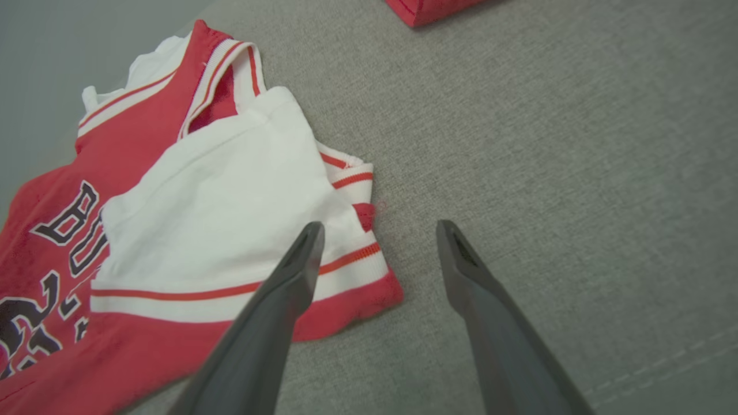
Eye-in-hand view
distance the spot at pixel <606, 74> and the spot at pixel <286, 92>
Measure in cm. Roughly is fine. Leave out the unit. 15
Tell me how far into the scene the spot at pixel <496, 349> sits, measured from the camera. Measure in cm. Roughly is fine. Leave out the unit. 6
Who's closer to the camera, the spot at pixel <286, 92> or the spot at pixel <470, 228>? spot at pixel <470, 228>
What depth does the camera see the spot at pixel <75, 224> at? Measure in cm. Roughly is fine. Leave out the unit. 20
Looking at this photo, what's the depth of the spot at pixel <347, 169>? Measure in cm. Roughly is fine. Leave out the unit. 13
